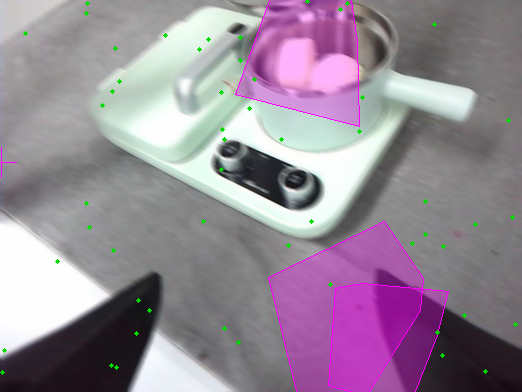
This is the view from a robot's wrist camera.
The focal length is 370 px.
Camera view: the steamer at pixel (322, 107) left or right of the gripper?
Right.

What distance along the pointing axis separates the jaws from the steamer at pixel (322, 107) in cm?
26.2cm.

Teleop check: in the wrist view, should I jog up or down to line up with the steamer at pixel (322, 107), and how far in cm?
Up 2.2cm.

